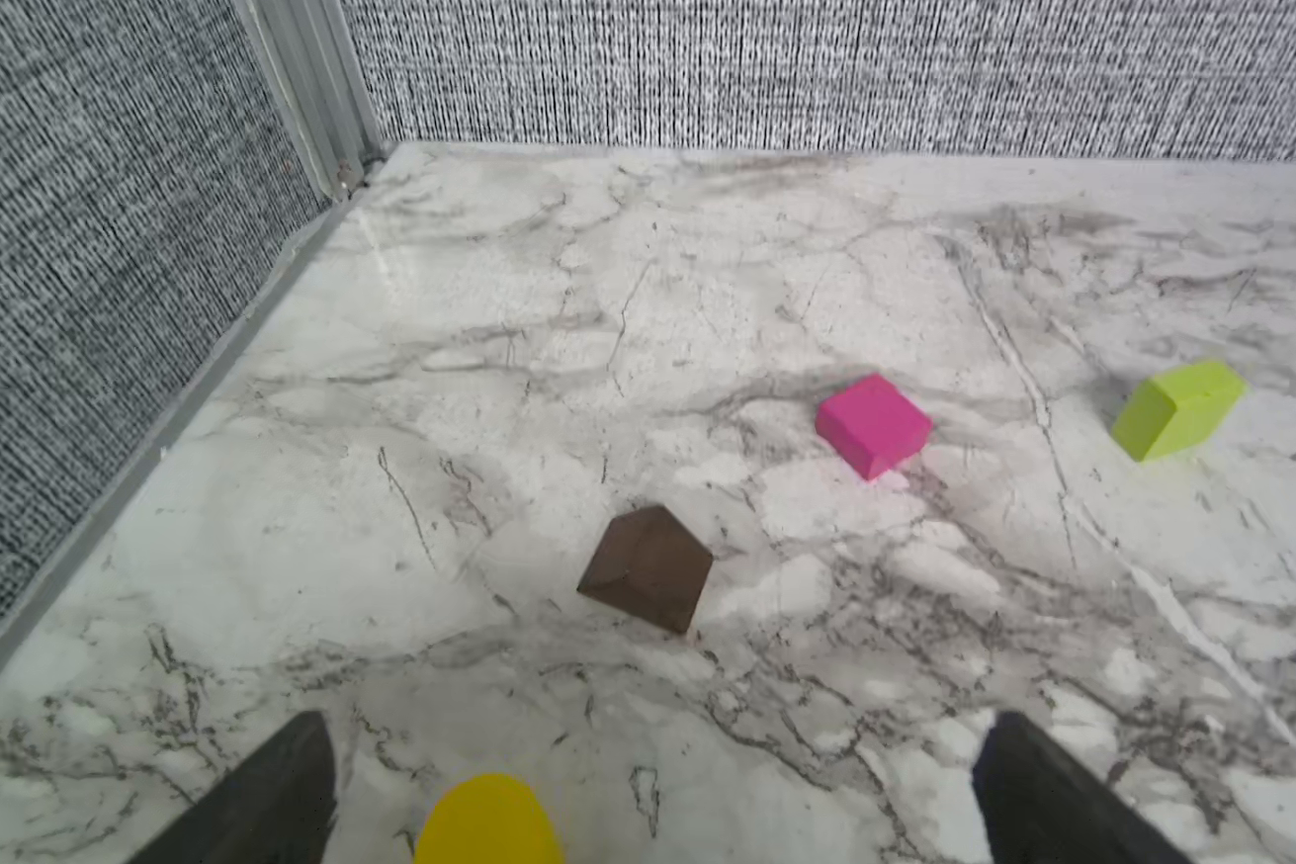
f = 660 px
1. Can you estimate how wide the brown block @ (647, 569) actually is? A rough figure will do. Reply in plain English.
The width of the brown block @ (647, 569) is 4 centimeters.
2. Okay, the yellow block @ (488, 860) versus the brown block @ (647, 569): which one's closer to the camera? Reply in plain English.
Looking at the yellow block @ (488, 860) and the brown block @ (647, 569), what sits nearer the lens is the yellow block.
